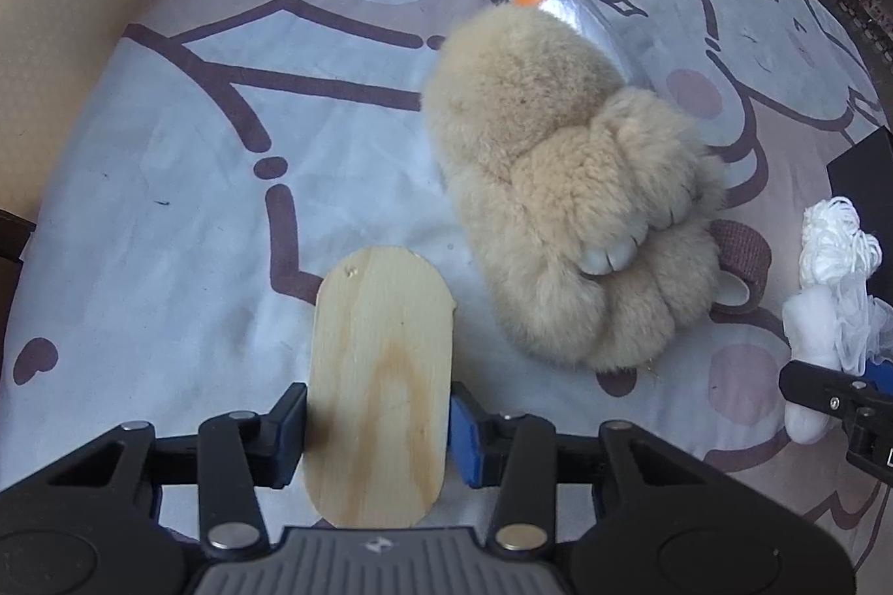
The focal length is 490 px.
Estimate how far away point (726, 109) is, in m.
0.25
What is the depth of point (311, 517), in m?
0.17
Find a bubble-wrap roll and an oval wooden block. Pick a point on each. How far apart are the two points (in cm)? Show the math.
Bubble-wrap roll: at (19, 0), depth ≈ 18.0 cm
Oval wooden block: at (378, 380), depth ≈ 13.9 cm
Gap across the image ≈ 27.0 cm
Depth gap = 18.0 − 13.9 = 4.1 cm
Straight-line distance = √(gap across the image² + depth gap²) = √(27.0² + 4.1²) = 27.3 cm
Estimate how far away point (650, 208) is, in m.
0.15
